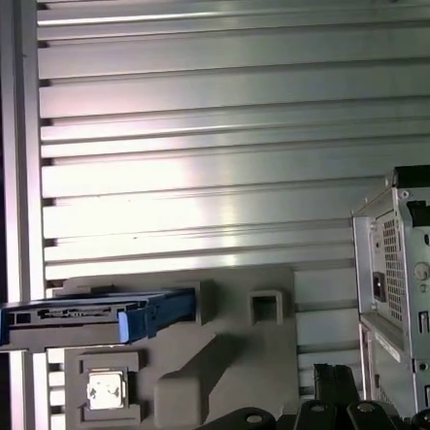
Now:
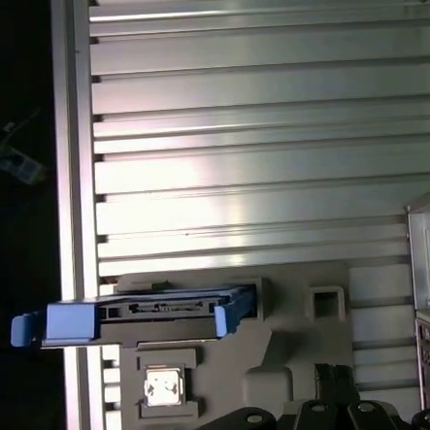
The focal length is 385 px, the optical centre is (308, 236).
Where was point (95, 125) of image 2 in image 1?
[43, 129]
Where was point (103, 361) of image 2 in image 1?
[49, 364]
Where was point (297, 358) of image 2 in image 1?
[240, 361]
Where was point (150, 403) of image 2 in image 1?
[93, 406]
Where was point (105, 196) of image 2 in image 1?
[54, 200]
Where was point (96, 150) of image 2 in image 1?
[44, 154]
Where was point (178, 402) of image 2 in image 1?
[120, 405]
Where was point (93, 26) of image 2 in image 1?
[43, 30]
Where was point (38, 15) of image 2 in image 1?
hidden
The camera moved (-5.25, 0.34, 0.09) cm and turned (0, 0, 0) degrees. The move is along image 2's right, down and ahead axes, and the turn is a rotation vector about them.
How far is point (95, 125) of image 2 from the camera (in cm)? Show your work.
Match in image 1: (43, 129)
Lens distortion: too large to triangulate
Depth ≈ 37.4 cm
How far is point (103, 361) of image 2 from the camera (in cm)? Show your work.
Match in image 1: (49, 364)
Lens distortion: small
With the camera's turn undone = (49, 364) rotated by (0, 0, 0) degrees = (49, 364)
Shift in x = 49 - 103 = -54 px
Pixels from centre = 49 - 308 = -259 px
Depth = (focal length × move right - pixels from centre × move ahead) / shift = (385 × (-5.25) - (-259) × 0.09) / (-54) = (-2021.25 - (-23.31)) / (-54) = -1997.94 / (-54) = 37.0 cm
